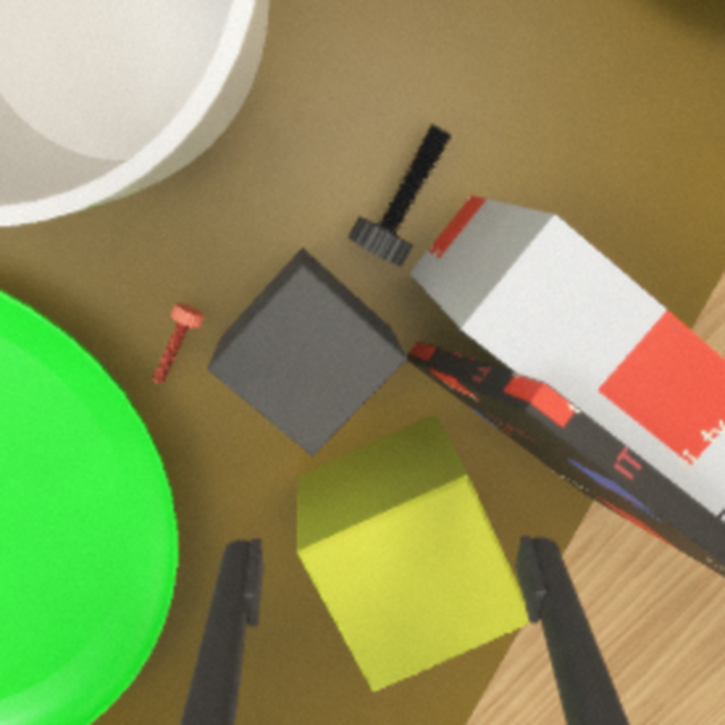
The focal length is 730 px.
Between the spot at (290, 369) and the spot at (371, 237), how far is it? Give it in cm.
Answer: Approximately 4.7cm
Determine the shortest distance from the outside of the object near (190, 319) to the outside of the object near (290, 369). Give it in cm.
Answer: Approximately 0.8cm
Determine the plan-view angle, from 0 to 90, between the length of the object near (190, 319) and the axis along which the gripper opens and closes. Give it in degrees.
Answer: Approximately 64 deg
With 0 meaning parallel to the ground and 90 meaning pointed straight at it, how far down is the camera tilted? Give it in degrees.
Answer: Approximately 73 deg
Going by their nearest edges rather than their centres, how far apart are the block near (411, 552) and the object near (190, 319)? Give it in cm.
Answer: Approximately 5.6cm
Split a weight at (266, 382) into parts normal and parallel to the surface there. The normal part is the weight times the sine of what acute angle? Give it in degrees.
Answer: Approximately 90 deg
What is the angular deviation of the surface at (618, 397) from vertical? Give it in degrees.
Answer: Approximately 90 deg
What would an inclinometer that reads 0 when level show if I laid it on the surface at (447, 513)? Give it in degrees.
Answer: Approximately 0 deg
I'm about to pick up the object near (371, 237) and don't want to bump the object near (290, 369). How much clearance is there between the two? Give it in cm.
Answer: Approximately 1.2cm
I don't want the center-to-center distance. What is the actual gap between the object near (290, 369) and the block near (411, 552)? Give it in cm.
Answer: Approximately 1.9cm
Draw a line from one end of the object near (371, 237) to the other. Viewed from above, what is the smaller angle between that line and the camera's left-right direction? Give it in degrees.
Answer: Approximately 61 deg
